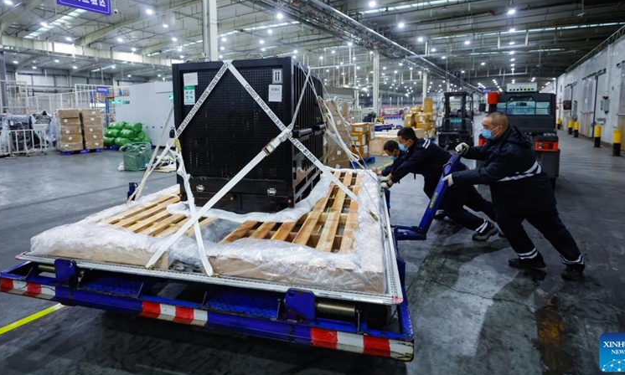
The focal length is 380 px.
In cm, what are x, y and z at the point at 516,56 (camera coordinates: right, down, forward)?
(1423, -914, 2603)

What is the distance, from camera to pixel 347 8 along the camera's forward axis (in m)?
14.7

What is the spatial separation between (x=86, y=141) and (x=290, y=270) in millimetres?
16119

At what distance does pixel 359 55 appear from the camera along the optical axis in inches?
1031

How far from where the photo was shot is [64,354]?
2.56m

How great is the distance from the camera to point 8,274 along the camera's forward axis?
8.33 feet

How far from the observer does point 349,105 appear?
1129 cm

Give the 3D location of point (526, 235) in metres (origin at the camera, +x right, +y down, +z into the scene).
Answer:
(2.17, 0.49, 3.80)

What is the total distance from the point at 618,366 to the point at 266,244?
2.40 meters

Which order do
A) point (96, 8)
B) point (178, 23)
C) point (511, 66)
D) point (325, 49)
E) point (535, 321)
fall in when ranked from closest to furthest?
point (535, 321), point (96, 8), point (178, 23), point (325, 49), point (511, 66)

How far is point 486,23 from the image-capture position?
17.7 meters

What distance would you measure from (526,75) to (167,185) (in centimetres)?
3816

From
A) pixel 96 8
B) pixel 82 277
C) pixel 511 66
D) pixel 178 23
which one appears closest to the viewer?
pixel 82 277

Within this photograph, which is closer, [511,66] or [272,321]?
[272,321]

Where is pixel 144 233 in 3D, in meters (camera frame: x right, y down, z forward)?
(-1.12, 0.31, 2.54)

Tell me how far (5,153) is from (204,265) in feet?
52.3

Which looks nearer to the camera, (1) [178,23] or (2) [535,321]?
(2) [535,321]

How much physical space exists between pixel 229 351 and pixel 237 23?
691 inches

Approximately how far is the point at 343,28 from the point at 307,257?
14222 mm

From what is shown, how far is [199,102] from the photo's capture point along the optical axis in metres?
2.59

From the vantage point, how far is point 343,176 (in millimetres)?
4753

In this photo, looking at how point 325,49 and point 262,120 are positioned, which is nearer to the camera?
point 262,120

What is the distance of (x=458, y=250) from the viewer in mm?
4480
